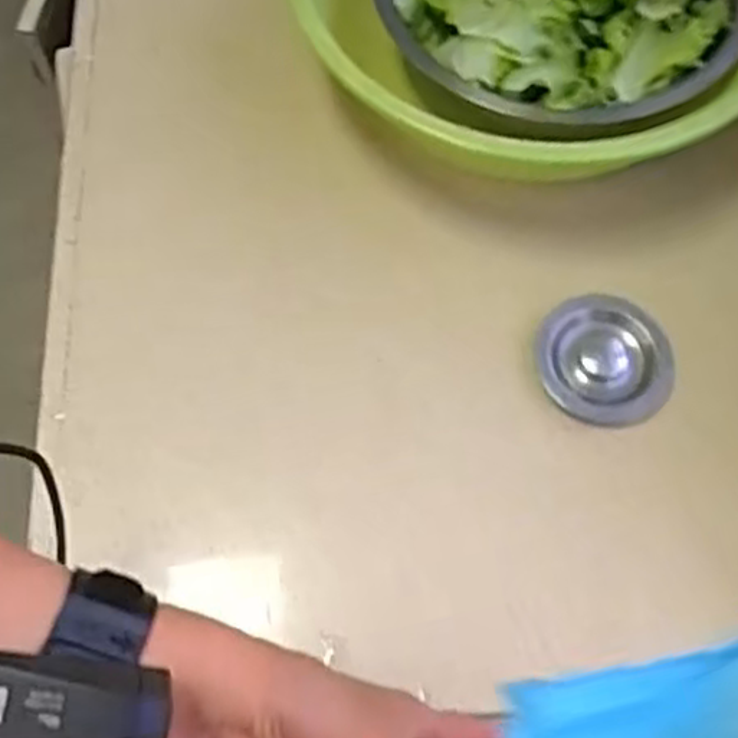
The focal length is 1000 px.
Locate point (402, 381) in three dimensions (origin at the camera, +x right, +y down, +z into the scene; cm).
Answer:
(2.1, 0.8, 63.2)

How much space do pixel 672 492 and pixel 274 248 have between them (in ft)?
0.996

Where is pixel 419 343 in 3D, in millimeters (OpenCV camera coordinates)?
(33, -17, 642)

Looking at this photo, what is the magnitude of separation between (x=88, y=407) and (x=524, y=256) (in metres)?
0.299

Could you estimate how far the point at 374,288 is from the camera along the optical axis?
664 mm

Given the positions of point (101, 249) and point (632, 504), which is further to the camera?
point (101, 249)

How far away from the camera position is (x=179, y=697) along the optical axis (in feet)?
1.322

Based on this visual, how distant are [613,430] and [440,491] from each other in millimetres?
116

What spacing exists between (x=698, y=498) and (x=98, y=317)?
1.290 feet

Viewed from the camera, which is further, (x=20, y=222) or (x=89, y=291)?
(x=20, y=222)

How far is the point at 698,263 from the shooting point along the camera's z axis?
2.191ft

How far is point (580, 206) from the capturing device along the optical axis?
67.9 centimetres

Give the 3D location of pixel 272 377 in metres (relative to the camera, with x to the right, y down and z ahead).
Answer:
(-0.061, 0.005, 0.634)

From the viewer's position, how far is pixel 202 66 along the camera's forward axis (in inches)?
28.45

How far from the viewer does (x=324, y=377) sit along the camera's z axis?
2.076ft

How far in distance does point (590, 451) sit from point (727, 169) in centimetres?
23.0

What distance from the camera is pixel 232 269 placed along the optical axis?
0.670m

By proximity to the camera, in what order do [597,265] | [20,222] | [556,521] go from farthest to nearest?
[20,222], [597,265], [556,521]

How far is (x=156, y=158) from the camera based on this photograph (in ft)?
2.302

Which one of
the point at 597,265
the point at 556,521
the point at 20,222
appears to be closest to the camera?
the point at 556,521

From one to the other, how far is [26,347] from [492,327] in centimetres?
127.0

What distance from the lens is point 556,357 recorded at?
24.71 inches
